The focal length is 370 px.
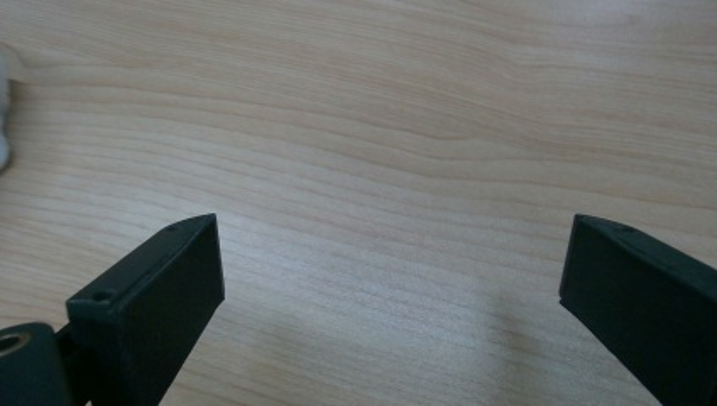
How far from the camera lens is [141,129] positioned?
16.3 centimetres

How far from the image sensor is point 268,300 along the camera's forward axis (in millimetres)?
124

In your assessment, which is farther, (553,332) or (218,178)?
(218,178)

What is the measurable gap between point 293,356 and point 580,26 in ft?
0.64

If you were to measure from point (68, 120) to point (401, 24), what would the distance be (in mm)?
165

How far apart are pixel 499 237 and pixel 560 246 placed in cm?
2.1

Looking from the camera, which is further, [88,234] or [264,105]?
[264,105]

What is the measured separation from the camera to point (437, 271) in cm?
12.6

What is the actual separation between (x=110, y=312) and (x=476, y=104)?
5.82 inches

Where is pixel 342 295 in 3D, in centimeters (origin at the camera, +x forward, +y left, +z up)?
(12.4, 0.5, -3.1)

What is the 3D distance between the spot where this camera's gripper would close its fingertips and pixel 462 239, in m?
0.03

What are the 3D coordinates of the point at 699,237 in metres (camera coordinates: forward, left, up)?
(0.126, -0.118, -0.012)

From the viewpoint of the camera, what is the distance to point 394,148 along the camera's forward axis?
0.492 ft

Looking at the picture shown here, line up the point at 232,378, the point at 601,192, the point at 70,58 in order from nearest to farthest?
the point at 232,378 < the point at 601,192 < the point at 70,58

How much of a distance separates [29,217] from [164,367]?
0.409 feet

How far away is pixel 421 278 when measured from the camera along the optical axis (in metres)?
0.12

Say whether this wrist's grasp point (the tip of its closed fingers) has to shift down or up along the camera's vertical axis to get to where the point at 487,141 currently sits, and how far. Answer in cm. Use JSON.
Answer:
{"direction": "up", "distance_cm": 3.1}

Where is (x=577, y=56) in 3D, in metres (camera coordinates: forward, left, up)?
(0.168, -0.101, 0.067)

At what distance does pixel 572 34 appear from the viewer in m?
0.17

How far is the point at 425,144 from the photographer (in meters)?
0.15

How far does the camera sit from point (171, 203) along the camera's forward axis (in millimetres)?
144

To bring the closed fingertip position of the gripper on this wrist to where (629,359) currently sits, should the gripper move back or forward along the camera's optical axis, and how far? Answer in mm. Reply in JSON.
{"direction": "back", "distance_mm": 40}

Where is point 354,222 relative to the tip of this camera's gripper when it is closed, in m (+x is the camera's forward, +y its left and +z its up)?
(0.023, 0.010, -0.001)

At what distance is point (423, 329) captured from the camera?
0.385 ft

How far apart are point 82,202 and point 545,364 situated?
17.9 centimetres

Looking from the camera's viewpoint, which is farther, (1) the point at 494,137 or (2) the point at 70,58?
(2) the point at 70,58

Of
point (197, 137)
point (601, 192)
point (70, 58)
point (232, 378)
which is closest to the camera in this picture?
point (232, 378)
